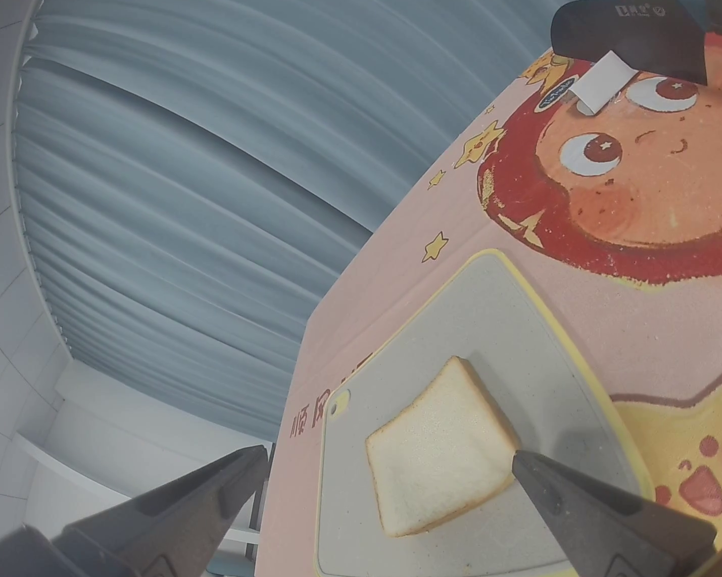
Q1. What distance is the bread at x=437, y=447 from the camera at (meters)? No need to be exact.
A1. The depth is 0.12 meters.

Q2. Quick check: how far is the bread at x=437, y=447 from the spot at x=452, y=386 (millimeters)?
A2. It comes to 34 millimeters.

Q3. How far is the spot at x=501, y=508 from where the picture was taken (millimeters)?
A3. It's roughly 78 millimeters from the lens.

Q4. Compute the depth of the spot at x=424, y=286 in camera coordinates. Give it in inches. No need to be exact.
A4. 9 inches or so.

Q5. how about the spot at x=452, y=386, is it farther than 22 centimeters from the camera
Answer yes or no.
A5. No.

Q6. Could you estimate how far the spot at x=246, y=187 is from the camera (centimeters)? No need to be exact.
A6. The spot at x=246, y=187 sits about 93 centimeters away.

